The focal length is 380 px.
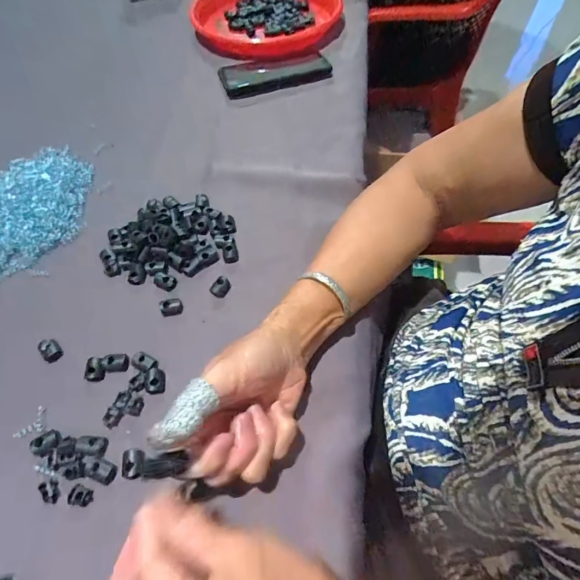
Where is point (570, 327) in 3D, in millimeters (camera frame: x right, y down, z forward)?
(153, 20, 207)

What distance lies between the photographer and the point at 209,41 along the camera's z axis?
1.978 feet

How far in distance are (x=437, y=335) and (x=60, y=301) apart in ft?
1.723

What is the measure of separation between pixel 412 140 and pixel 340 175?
0.813 meters

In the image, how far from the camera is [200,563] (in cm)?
19.6

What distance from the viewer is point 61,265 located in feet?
1.791

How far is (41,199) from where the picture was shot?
420mm

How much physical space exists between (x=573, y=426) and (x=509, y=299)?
95 millimetres

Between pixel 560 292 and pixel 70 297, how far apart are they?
0.597m

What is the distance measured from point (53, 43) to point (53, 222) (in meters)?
0.925

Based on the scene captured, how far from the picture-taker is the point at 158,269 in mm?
389

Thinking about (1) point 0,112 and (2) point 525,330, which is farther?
(1) point 0,112

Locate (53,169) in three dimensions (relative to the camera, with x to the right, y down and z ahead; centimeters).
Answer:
(-27.8, -14.2, 44.6)

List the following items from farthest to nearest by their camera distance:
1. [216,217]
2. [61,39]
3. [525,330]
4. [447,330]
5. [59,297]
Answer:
1. [61,39]
2. [59,297]
3. [216,217]
4. [447,330]
5. [525,330]

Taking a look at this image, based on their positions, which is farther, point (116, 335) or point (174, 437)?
point (116, 335)

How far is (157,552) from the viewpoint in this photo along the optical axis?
192 millimetres

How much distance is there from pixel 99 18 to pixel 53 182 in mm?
741

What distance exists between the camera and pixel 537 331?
0.228m

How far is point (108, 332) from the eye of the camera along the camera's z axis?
0.598 metres

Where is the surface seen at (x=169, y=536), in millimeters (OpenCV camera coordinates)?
(-63, 129, 199)

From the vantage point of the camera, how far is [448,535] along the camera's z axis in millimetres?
275

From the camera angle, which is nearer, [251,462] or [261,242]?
[251,462]

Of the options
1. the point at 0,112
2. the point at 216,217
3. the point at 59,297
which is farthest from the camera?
the point at 0,112
